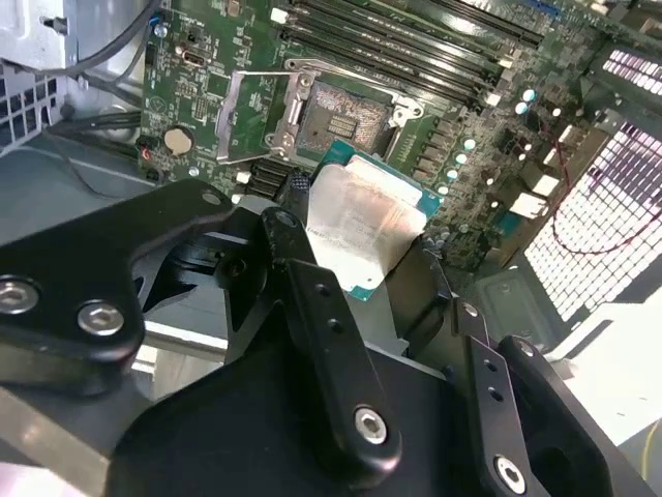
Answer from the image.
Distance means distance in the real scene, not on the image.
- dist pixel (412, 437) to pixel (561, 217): 0.270 meters.
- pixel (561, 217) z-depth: 0.290 meters.
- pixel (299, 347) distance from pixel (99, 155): 0.327 meters.
